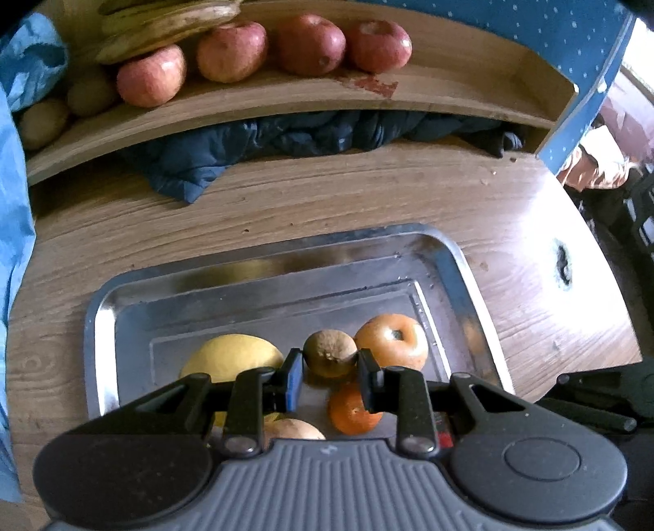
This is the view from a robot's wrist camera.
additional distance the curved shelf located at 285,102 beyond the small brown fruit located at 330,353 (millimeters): 76
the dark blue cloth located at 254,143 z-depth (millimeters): 246
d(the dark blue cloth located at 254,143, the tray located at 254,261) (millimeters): 116
